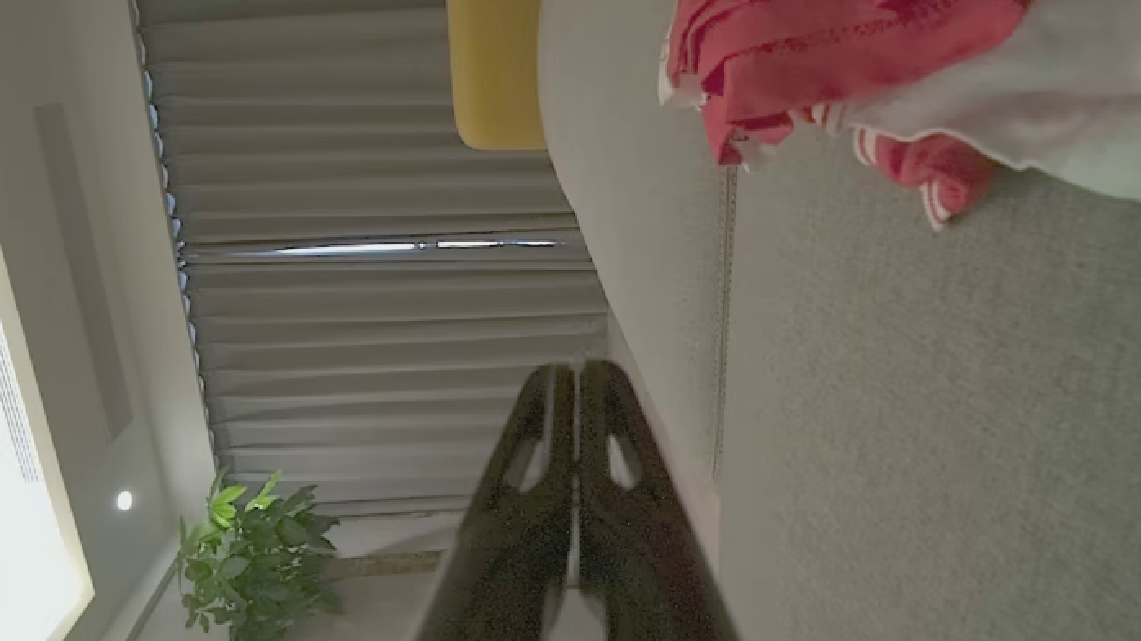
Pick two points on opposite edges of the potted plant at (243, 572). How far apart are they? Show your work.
True size ≈ 73.2 cm
Endpoints: (186, 624), (316, 508)
Apparent size = sqrt((316 - 186)^2 + (624 - 508)^2) = 174 px
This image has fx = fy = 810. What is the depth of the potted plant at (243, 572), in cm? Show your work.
Distance from the camera = focal length * true size / apparent size = 810 * 73.2 / 174 = 340.8 cm
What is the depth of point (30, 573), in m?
2.852
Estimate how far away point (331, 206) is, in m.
3.655
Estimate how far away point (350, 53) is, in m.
3.424
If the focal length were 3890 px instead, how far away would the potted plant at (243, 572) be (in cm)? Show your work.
Distance from the camera = focal length * true size / apparent size = 3890 * 73.2 / 174 = 1636.5 cm
